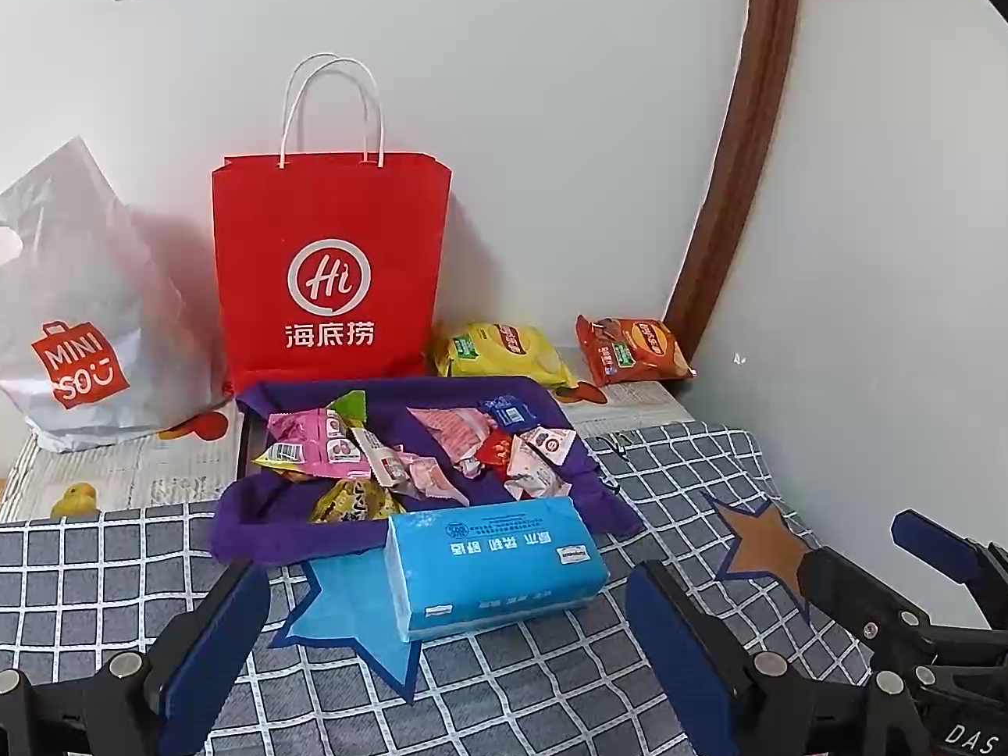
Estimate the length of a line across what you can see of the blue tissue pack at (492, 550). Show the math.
Actual span ≈ 9.2 cm
Endpoints: (484, 505), (506, 622)
Apparent span = sqrt((506 - 484)^2 + (622 - 505)^2) = 119 px
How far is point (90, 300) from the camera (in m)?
0.330
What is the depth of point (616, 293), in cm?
70.9
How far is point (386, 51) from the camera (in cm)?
39.5
